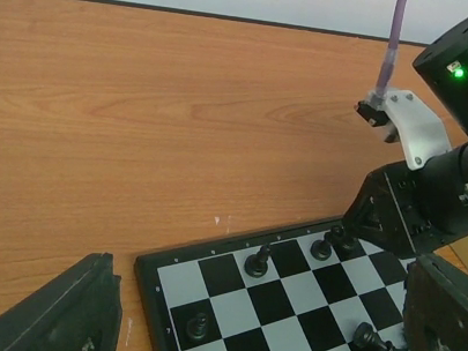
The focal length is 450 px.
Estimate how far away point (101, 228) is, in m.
0.376
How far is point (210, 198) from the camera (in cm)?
43.2
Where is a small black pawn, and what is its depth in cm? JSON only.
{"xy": [257, 262], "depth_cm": 36.8}
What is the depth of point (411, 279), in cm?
9.1
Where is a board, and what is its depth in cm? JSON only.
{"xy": [280, 331], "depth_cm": 34.3}
